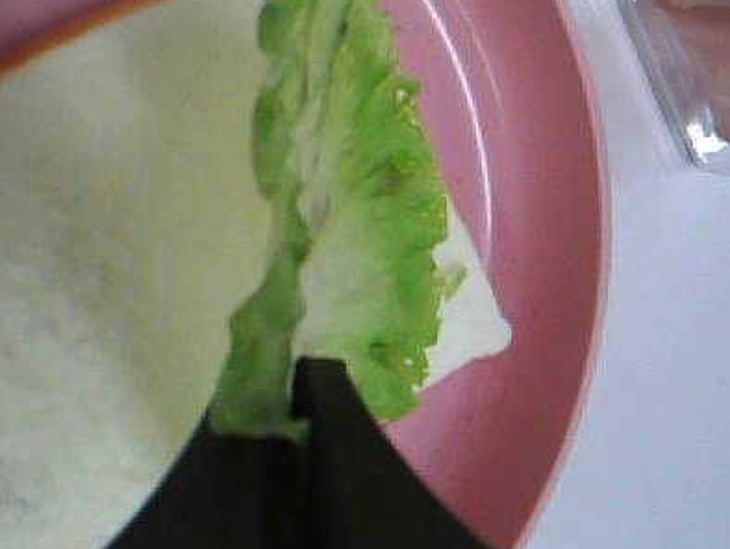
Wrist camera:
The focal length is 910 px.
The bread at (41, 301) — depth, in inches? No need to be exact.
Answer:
I'd say 6in.
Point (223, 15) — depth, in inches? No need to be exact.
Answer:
I'd say 7in.
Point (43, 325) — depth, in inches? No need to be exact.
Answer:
I'd say 6in.
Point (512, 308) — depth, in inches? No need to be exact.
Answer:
I'd say 9in.
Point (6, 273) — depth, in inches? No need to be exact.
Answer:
I'd say 6in.
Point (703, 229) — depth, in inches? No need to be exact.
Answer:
I'd say 11in.
